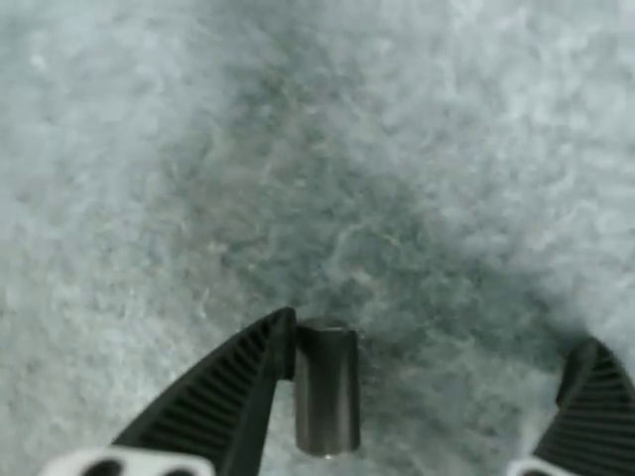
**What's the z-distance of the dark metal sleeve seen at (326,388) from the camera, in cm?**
About 11.7 centimetres.

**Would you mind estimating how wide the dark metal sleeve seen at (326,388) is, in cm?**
I'd put it at 1.7 centimetres.

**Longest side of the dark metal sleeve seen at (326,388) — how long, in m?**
It comes to about 0.035 metres.

